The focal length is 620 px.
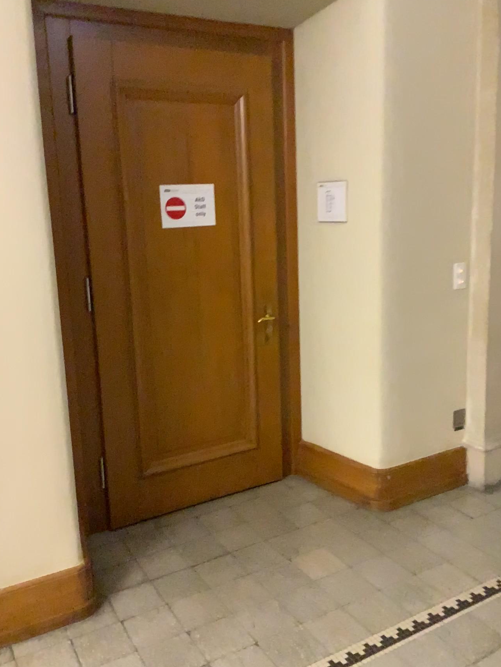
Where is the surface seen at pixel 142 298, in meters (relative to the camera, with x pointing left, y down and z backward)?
(0.54, -0.17, -3.10)

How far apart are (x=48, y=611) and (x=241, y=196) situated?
2.13 meters

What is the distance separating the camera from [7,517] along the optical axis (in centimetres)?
238

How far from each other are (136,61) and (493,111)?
1.83 m

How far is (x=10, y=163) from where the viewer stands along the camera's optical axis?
7.23 ft

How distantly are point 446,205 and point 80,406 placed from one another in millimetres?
2151

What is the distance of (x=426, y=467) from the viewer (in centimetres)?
344

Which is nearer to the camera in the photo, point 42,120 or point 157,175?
point 42,120

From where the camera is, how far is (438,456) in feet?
11.5

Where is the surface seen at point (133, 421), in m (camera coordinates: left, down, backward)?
(0.60, 0.45, -3.20)

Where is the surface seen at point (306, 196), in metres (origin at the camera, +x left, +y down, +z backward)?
(-0.31, -0.76, -3.40)

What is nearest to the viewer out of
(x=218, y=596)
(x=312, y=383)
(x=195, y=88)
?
(x=218, y=596)

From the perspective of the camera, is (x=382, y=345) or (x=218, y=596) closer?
(x=218, y=596)

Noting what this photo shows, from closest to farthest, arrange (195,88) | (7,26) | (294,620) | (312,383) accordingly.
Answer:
(7,26)
(294,620)
(195,88)
(312,383)

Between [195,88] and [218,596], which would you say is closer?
[218,596]

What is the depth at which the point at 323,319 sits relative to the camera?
11.4 ft

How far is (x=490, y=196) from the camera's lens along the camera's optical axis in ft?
10.6

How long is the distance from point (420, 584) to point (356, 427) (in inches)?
36.2

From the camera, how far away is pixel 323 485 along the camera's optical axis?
3.61 meters

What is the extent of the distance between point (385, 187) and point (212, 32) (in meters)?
1.16

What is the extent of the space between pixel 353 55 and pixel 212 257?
122 cm

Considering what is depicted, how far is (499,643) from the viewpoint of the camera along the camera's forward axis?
7.62ft

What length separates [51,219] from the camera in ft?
7.71
